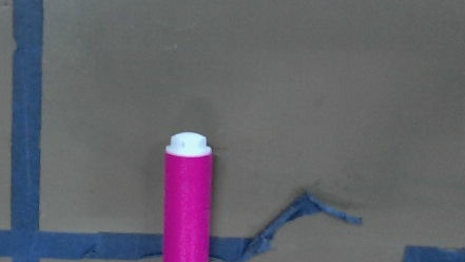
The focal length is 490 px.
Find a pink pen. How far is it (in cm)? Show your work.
Position in the image: (187, 153)
Edge pixels: (164, 260), (208, 261)
Size in pixels = √((208 - 164)² + (261 - 260)²) = 44 px
Actual size ≈ 1.5 cm
Depth = focal length × actual size / size in pixels = 490 × 1.5 / 44 = 16.7 cm
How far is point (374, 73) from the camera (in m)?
0.167
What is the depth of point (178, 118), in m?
0.169
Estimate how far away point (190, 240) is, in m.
0.165
